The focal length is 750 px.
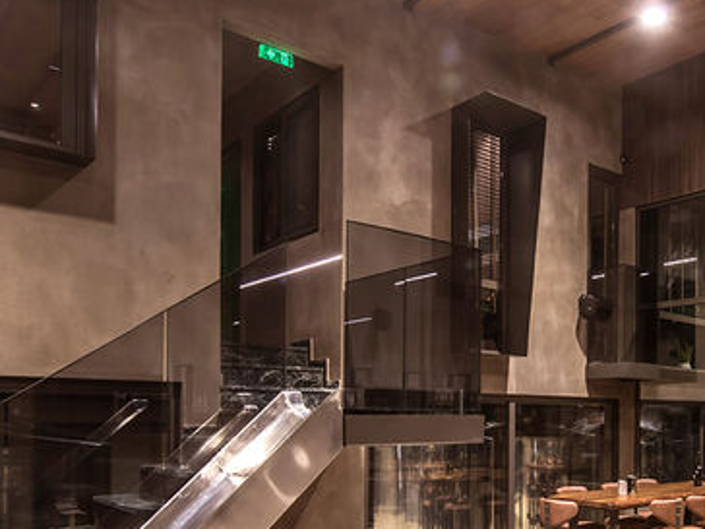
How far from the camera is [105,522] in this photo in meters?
3.77

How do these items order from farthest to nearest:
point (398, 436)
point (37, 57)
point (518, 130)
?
1. point (518, 130)
2. point (37, 57)
3. point (398, 436)

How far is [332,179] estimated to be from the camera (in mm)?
6394

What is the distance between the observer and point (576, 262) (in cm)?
760

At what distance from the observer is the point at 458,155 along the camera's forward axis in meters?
6.81

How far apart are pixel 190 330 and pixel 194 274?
971mm

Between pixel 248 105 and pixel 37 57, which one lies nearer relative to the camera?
pixel 37 57

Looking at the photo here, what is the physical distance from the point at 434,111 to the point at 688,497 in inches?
157

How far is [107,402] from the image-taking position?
4060mm

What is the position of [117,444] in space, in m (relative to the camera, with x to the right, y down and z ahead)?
(-1.14, 0.93, 4.03)

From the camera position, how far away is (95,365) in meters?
4.13

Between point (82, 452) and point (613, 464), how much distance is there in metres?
5.68

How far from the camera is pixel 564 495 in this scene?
19.7 feet

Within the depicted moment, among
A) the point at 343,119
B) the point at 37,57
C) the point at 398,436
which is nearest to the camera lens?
the point at 398,436

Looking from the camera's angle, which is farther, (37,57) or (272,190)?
(272,190)

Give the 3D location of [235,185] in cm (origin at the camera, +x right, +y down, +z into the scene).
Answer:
(-115, -78, 876)

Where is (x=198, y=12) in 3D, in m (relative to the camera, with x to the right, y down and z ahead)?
(-0.96, -1.66, 5.83)

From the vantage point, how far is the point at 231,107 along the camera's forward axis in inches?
344

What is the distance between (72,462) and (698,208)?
6489mm

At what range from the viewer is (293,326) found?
15.1 ft

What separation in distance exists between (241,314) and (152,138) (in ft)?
4.98

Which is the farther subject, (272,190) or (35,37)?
(272,190)

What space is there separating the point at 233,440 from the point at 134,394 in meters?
0.56
